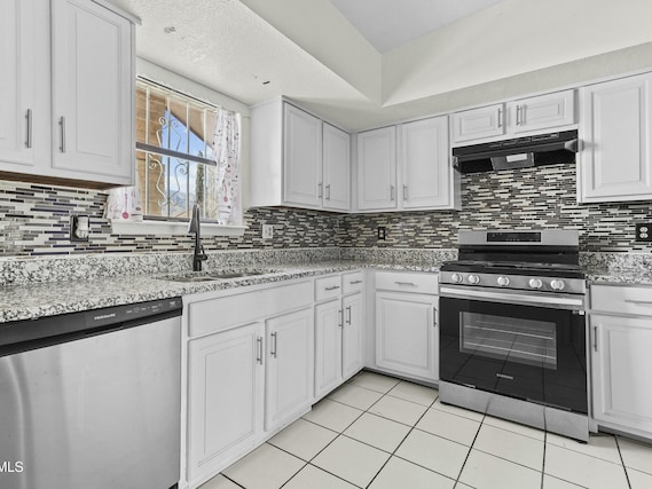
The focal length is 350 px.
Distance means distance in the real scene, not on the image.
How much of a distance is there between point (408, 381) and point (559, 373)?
1.07m

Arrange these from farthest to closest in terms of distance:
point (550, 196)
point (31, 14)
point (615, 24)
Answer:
point (550, 196) > point (615, 24) > point (31, 14)

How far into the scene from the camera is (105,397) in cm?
123

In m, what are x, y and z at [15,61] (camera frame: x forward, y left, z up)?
(1.27, 1.18, 0.70)

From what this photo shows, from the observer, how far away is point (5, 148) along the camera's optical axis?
1246 millimetres

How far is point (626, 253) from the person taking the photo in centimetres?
251

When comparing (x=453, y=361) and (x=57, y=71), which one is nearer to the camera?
(x=57, y=71)

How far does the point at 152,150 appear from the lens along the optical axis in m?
2.18

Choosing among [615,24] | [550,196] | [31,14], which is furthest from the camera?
[550,196]

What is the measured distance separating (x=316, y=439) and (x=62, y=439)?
1315mm

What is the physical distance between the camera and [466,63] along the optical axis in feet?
8.16

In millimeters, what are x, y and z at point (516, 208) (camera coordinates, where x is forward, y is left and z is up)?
(2888, -1538, 288)

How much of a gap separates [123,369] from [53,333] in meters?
0.29

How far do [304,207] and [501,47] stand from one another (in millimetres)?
1745

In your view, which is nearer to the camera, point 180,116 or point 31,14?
point 31,14

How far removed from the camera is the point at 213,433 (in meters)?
1.62

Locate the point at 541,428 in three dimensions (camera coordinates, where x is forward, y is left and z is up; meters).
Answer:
(2.18, -1.31, -1.13)

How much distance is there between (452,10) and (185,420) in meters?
3.03

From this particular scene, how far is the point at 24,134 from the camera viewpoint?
1.30 metres

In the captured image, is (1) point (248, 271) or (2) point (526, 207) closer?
(1) point (248, 271)

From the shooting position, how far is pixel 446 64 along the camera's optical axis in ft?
8.45

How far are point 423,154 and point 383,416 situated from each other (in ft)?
6.86

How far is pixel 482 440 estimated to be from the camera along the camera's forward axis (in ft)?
6.76
